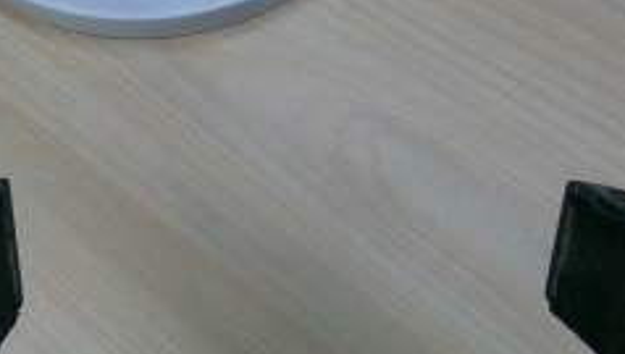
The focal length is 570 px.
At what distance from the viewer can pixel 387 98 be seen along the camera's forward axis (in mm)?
214

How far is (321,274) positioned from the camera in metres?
0.19

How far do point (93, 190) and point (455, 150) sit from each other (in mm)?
129

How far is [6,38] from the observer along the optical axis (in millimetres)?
209

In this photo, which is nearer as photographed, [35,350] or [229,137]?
[35,350]

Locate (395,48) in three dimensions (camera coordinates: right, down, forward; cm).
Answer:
(3.0, -4.9, 22.0)

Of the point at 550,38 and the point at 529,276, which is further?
the point at 550,38

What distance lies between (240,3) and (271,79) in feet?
0.10

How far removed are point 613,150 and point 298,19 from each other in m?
0.12

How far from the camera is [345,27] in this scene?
221 mm

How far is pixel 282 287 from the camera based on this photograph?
0.19m

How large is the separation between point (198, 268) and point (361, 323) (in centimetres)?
5.6

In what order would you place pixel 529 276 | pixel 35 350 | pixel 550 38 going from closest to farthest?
pixel 35 350 < pixel 529 276 < pixel 550 38

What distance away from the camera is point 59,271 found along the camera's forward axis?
7.24 inches

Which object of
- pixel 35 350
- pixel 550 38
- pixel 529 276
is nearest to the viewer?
pixel 35 350

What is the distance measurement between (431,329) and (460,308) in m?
0.01

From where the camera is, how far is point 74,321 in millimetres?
180

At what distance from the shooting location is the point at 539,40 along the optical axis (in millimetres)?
227

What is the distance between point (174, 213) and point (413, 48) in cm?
10.8

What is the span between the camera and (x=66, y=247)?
0.19 metres

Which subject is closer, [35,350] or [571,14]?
[35,350]

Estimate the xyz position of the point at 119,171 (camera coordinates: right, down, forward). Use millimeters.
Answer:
(-69, -2, 196)

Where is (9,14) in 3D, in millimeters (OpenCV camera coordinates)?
(-121, -65, 212)
